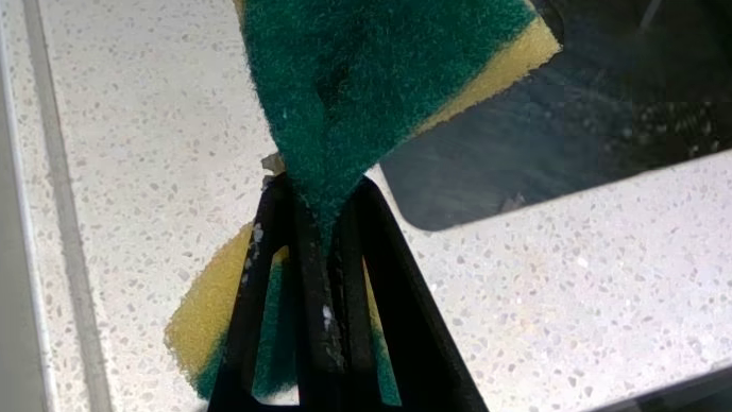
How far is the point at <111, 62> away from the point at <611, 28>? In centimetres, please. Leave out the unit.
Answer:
53.7
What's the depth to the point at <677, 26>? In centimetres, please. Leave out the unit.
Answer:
74.7
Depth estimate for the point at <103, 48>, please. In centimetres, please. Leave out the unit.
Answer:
38.4
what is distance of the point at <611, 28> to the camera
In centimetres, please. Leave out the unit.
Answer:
73.9
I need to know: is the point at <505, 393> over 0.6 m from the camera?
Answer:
no
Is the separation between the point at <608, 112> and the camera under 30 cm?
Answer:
no
